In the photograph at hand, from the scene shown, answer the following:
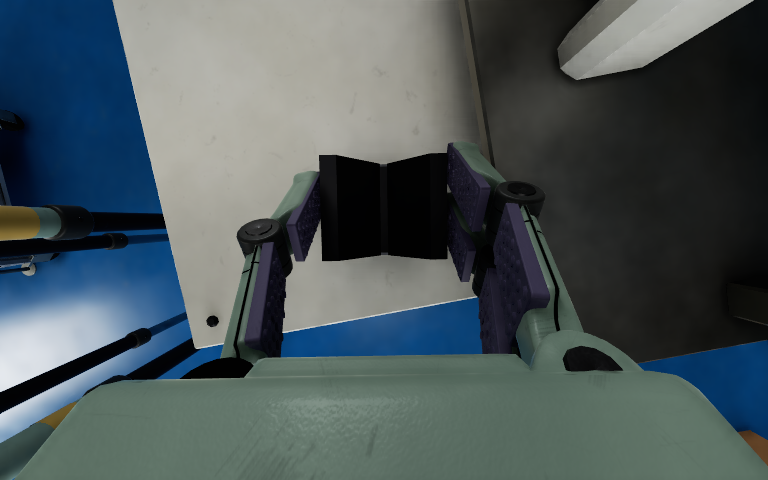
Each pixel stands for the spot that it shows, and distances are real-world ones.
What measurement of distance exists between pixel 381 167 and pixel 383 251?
4.6cm

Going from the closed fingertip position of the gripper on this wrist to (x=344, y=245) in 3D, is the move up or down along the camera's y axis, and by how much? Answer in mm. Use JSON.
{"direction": "down", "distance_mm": 20}

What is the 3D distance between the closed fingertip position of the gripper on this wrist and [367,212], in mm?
19

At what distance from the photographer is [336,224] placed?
0.434 ft

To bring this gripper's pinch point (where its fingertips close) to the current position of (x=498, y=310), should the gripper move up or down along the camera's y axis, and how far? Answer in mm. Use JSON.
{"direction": "down", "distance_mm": 38}

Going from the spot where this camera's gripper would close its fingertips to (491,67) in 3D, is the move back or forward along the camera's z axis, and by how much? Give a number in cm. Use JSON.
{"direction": "forward", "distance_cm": 2.4}

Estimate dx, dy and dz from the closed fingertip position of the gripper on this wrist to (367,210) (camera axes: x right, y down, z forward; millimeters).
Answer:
(-9, 2, 16)

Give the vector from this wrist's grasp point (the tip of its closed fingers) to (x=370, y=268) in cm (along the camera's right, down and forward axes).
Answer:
(-1.0, 3.9, 8.3)

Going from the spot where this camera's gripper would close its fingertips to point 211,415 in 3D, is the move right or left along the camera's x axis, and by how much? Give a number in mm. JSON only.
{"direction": "left", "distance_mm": 21}

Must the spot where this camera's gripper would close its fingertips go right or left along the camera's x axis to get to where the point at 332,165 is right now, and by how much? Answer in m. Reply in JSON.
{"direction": "left", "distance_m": 0.024}

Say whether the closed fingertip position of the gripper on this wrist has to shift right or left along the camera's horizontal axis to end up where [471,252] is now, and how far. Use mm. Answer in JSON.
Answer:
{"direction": "right", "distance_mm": 34}

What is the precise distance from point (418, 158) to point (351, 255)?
0.058 meters

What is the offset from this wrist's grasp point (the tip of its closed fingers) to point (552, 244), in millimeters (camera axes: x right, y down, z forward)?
(96, 20, 30)

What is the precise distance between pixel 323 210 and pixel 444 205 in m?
0.057

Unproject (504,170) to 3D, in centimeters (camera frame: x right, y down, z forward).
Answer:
(6.8, -3.9, 15.7)

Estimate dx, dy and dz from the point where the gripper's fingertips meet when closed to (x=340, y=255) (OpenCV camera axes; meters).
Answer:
(-0.021, 0.025, 0.005)

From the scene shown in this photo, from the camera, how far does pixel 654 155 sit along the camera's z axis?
0.513 feet

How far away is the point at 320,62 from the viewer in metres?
0.203

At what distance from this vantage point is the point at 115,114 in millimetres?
1123

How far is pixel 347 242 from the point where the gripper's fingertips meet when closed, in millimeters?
27
